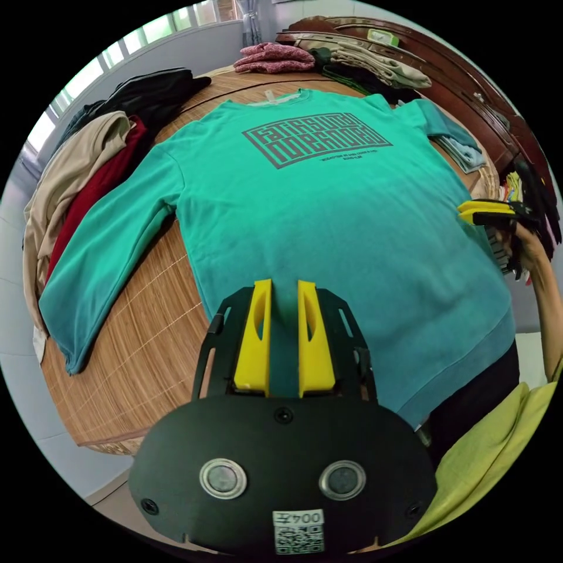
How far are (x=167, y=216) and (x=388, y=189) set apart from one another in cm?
34.6

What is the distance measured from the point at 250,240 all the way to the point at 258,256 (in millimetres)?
23

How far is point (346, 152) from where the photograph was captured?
8.56 inches

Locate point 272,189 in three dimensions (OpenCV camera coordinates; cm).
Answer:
(-1.5, -13.2, 20.1)

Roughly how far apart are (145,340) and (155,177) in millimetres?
287

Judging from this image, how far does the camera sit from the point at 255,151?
22.0 cm

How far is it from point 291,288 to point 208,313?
9.4 centimetres

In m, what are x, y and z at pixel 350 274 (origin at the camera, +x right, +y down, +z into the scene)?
(0.075, -0.013, 0.174)

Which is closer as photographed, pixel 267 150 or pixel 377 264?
pixel 377 264

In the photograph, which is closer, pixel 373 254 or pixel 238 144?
pixel 373 254

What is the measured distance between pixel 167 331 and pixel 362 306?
0.768 feet

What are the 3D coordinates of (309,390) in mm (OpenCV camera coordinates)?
(11, 44, 61)

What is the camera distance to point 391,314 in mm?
163

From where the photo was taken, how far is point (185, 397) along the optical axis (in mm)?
156

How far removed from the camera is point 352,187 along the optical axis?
0.654ft

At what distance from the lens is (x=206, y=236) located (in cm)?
18.7

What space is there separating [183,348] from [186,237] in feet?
0.455

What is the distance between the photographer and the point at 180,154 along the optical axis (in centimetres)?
22.3

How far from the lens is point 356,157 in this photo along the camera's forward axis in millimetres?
215

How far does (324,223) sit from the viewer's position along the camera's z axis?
188 mm
